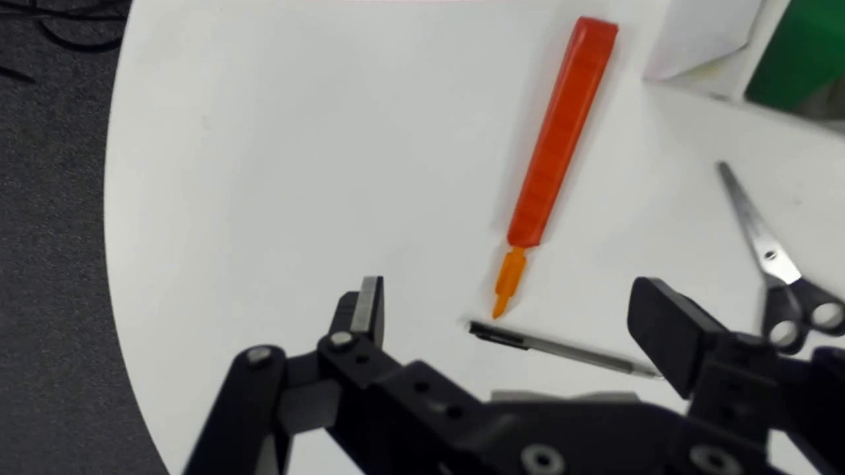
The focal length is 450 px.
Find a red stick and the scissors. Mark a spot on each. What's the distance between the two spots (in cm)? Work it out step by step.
Red stick: at (552, 158), depth ≈ 26.5 cm
Scissors: at (782, 267), depth ≈ 28.4 cm
Difference in the image plane ≈ 16.4 cm
Depth difference = 28.4 − 26.5 = 1.9 cm
Distance = √(difference in the image plane² + depth difference²) = √(16.4² + 1.9²) = 16.5 cm
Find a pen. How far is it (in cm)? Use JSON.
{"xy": [571, 351], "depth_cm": 32.8}
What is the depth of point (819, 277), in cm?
28.5
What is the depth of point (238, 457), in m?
0.077
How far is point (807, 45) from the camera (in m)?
0.234
